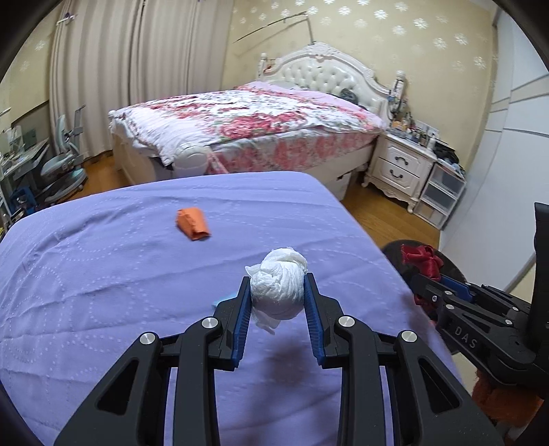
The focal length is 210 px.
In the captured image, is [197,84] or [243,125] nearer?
[243,125]

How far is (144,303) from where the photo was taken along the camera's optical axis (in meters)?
0.16

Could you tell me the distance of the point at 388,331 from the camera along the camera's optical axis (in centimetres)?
16.7

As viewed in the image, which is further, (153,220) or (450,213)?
(450,213)

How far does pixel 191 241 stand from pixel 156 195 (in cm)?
12.8

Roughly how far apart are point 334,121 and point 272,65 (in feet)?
6.61

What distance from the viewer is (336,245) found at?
0.25m

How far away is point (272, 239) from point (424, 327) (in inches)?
8.09

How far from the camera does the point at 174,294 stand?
6.97 inches

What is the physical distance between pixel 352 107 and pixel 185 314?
1.78 m

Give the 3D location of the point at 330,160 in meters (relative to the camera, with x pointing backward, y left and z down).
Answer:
(-1.091, -0.291, -0.385)

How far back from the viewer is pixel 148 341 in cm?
6.0

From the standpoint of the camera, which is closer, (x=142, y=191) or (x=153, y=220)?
(x=153, y=220)

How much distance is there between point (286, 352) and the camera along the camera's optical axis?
15.0 centimetres

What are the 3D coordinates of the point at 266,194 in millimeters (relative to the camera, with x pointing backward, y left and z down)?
(-320, 17, -56)

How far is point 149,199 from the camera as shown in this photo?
27.8 cm

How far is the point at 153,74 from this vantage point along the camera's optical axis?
1.71 metres
